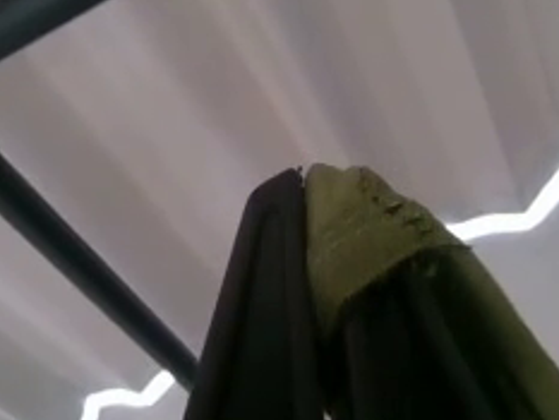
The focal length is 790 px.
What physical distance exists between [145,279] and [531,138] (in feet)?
2.315

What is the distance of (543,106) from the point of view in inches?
51.65

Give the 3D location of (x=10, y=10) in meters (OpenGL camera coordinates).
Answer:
(-0.106, 0.079, -0.303)

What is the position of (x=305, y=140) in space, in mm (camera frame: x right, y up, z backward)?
(42, 109, -1235)

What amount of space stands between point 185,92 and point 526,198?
693 millimetres

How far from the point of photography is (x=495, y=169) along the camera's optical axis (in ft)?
4.527

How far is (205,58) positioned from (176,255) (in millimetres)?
388

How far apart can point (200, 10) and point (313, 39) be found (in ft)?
0.564

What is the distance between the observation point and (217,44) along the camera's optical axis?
108.0 centimetres

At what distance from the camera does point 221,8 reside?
41.07 inches

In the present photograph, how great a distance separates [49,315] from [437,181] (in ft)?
2.372

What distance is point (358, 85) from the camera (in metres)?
1.190

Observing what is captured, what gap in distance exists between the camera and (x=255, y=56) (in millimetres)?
1106

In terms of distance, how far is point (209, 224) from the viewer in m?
1.309

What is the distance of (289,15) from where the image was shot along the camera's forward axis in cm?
107.6

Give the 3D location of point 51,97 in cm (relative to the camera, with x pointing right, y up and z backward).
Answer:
(-31.7, 15.7, -107.1)

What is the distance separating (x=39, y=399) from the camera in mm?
1496
